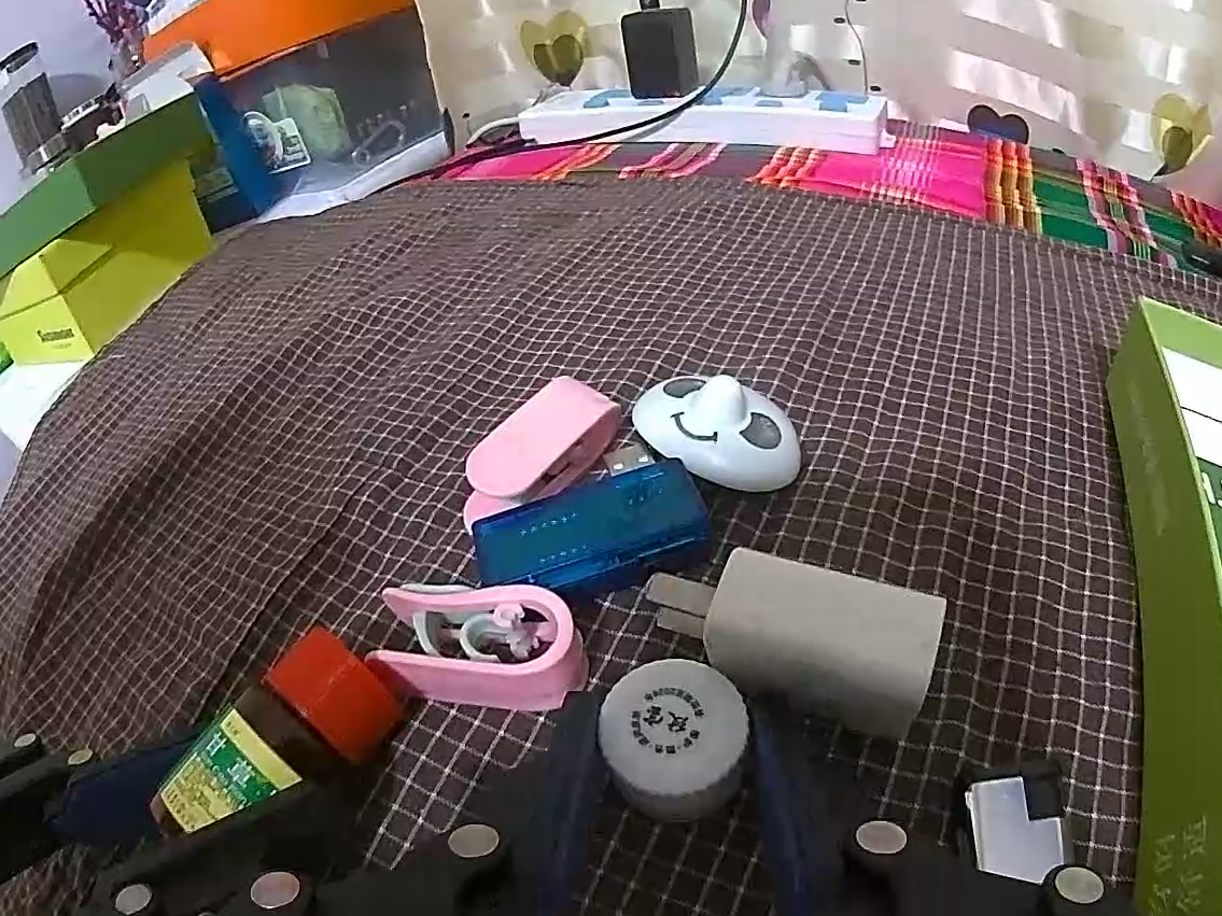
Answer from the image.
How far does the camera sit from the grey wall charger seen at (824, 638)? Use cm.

10.4

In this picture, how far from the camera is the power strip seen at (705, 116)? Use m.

0.354

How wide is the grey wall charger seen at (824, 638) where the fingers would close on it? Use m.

0.023

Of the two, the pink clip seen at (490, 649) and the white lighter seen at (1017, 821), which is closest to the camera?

white lighter

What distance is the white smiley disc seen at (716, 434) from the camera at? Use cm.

15.4

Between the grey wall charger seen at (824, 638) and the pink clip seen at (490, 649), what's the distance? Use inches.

2.7

